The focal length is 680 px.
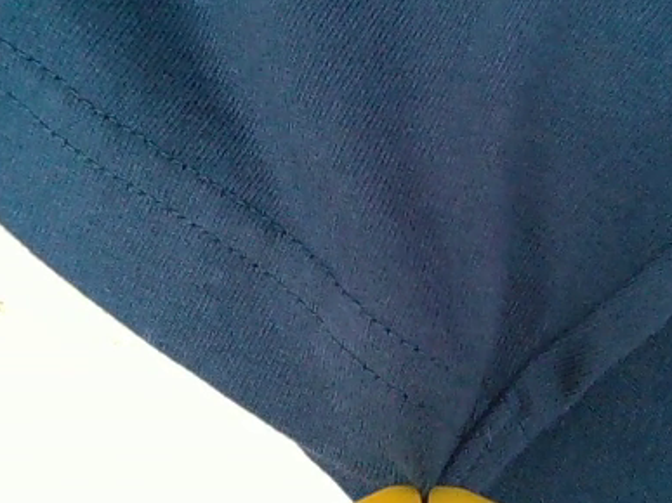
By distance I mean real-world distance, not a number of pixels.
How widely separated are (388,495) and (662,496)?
46 mm

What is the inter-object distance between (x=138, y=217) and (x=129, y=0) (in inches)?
1.31

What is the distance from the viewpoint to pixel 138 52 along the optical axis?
0.359 feet

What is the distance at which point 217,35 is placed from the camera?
108 mm

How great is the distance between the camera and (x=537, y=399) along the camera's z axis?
0.325 feet

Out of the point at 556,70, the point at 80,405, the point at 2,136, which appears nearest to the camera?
the point at 556,70

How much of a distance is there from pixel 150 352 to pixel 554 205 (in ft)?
0.263

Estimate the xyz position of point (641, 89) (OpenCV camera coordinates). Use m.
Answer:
(0.041, -0.022, 0.087)

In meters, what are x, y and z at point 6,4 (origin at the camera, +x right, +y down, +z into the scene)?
(-0.050, -0.038, 0.111)

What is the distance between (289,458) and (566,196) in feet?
0.228

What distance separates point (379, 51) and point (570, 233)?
3.8 centimetres

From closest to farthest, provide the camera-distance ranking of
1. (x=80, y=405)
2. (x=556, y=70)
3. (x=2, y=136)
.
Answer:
(x=556, y=70), (x=2, y=136), (x=80, y=405)

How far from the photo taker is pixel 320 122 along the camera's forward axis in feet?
0.333

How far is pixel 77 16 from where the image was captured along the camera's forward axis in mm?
108

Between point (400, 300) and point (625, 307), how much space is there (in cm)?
3.3

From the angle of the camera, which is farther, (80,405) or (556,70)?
(80,405)

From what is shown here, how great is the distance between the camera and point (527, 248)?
0.319 feet

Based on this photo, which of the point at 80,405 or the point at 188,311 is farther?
the point at 80,405

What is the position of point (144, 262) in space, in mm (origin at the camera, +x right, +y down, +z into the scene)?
(-29, 2, 109)

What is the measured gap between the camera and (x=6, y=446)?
0.485 feet

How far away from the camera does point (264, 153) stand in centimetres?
10.7

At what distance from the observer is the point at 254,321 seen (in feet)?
0.351
